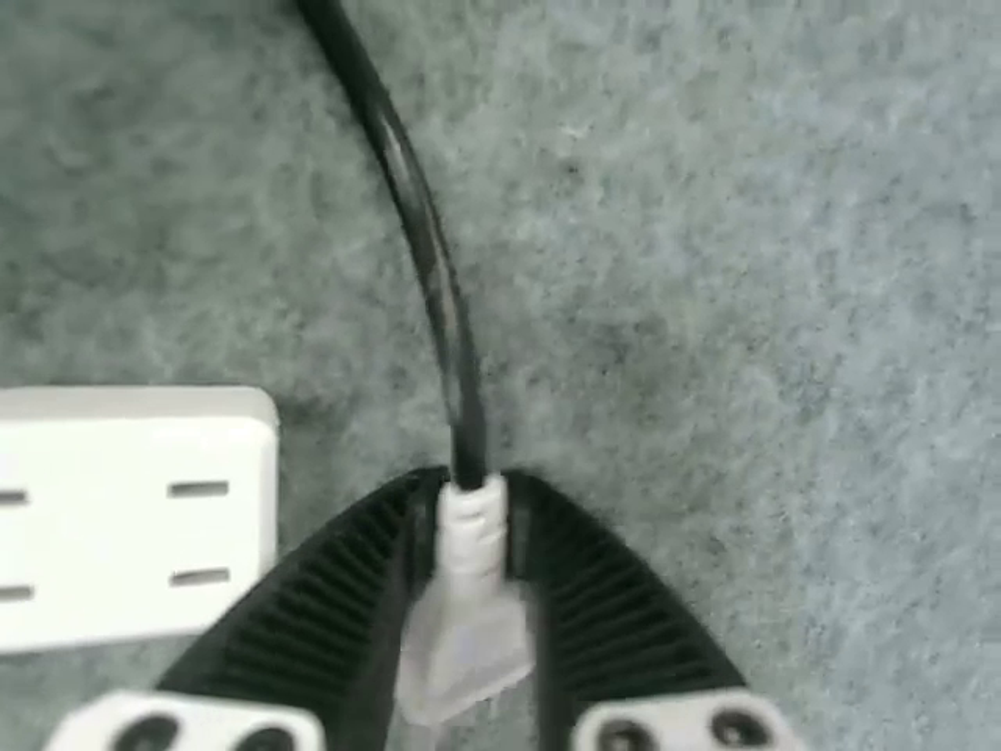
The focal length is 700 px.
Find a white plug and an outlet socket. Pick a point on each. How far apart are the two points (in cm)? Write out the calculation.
White plug: pixel (466, 601), depth ≈ 11.7 cm
Outlet socket: pixel (133, 518), depth ≈ 8.6 cm
Difference across the image ≈ 4.3 cm
Depth difference = 11.7 - 8.6 = 3.1 cm
Distance = sqrt(difference across the image^2 + depth difference^2) = sqrt(4.3^2 + 3.1^2) = 5.3 cm
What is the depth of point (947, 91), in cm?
13.4
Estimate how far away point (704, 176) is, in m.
0.122
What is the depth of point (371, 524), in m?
0.106
